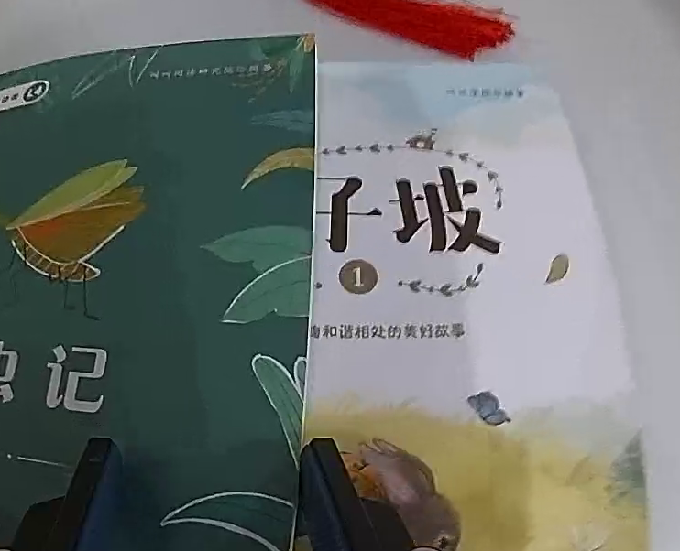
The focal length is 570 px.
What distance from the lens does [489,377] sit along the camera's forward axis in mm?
138

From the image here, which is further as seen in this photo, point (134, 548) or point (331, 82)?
point (331, 82)

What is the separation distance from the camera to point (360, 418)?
0.439ft

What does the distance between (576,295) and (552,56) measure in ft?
0.366

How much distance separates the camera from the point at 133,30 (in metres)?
0.224

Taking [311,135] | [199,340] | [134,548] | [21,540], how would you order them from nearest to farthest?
[21,540] → [134,548] → [199,340] → [311,135]

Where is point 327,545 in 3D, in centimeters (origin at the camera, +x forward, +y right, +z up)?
(8.8, 0.0, -4.5)

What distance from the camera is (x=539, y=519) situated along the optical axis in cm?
12.0

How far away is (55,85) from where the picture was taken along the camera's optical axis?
0.172m

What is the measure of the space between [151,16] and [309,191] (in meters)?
0.148

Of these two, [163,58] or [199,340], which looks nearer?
[199,340]

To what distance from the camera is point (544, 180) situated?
16.7cm

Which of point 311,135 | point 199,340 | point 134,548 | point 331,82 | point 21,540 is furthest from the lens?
point 331,82

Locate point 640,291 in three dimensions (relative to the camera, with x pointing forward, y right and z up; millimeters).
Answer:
(157, 94, -3)

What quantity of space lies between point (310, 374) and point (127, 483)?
5.2cm

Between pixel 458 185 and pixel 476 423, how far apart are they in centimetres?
7.0

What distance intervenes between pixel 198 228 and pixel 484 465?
93 mm

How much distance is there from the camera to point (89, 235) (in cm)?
14.1

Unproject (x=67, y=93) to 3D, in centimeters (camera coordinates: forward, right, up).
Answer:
(16.9, -9.0, 6.4)

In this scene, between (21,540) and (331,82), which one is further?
(331,82)

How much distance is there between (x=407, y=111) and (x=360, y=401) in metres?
0.097

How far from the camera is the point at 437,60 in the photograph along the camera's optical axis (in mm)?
207

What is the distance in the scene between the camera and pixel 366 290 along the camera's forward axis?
5.91 inches
